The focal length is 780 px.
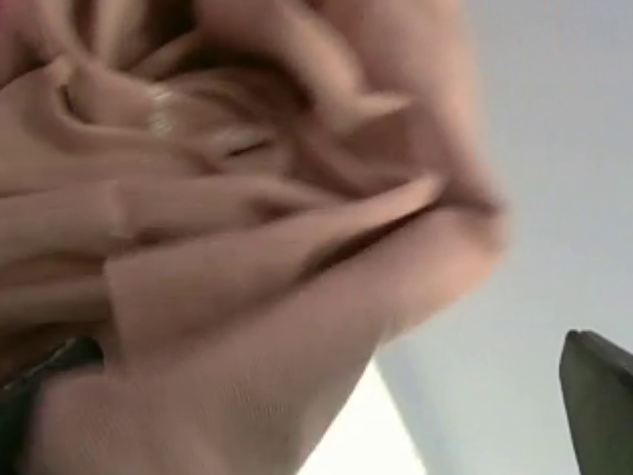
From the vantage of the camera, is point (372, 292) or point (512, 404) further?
point (512, 404)

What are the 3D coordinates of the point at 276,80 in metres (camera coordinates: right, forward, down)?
(-0.009, 0.171, -0.034)

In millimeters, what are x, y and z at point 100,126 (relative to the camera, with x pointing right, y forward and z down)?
(-44, 162, -23)

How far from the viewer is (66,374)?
134 millimetres

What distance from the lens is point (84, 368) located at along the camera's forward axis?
0.14 metres

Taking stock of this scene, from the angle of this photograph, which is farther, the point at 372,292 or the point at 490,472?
the point at 490,472

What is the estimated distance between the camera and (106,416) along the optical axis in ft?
0.41

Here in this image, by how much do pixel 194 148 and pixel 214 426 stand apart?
6.2 centimetres

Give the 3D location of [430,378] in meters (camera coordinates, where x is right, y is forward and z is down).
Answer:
(0.095, 0.645, 0.117)

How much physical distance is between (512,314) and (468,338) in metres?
0.05

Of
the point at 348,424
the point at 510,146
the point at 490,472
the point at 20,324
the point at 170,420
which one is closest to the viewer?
the point at 170,420

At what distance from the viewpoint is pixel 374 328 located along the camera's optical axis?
13.4 cm

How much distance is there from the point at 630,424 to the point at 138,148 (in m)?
0.11

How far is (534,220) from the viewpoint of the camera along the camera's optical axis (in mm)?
495

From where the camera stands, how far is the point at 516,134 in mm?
452

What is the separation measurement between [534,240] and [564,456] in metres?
0.27

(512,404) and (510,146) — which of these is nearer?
(510,146)

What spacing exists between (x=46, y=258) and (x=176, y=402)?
4.8 centimetres

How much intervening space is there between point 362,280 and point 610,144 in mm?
348

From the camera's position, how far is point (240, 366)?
0.13 metres

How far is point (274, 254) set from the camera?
0.14 m

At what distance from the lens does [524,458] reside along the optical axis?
69.8cm

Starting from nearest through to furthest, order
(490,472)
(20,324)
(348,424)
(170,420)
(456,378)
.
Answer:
(170,420) → (20,324) → (348,424) → (456,378) → (490,472)
